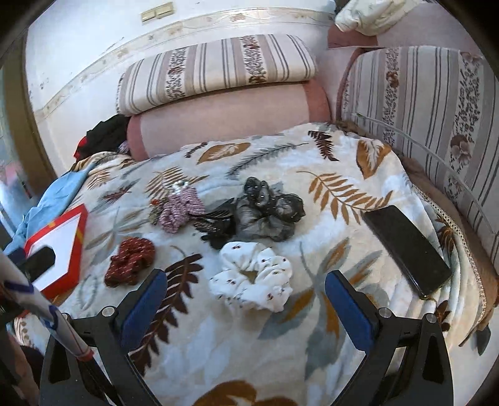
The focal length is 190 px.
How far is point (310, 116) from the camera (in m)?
0.604
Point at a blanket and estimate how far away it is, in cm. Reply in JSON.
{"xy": [200, 353], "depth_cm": 15.3}
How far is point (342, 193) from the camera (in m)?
0.311
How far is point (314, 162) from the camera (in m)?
0.395
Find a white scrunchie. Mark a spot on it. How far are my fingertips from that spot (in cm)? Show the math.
Where the fingertips would meet: at (247, 268), depth ≈ 12.9 cm
White scrunchie: at (271, 291), depth ≈ 15.8 cm
Ahead = object depth - fingertip depth = 15.8 - 12.9 = 2.9 cm
Right of the fingertips ≈ 2.1 cm
Down from the fingertips ≈ 2.9 cm
Straight-line distance = sqrt(ahead^2 + right^2 + down^2) = sqrt(2.9^2 + 2.1^2 + 2.9^2) = 4.6 cm
